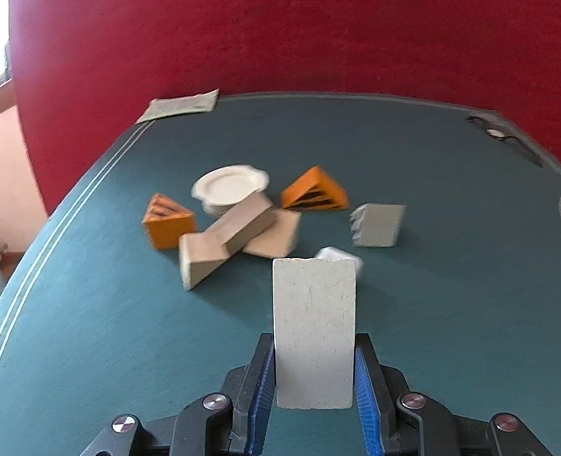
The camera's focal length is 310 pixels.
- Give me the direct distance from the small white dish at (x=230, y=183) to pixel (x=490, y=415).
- roughly 27.2cm
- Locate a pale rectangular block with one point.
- (x=314, y=331)
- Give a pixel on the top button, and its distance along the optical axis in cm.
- top button not visible
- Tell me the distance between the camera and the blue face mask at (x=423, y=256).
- not in this picture
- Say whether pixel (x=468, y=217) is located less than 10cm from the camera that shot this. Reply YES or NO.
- NO
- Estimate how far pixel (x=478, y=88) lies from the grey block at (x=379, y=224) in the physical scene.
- roughly 58.7cm
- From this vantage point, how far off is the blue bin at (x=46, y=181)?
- blue bin not visible
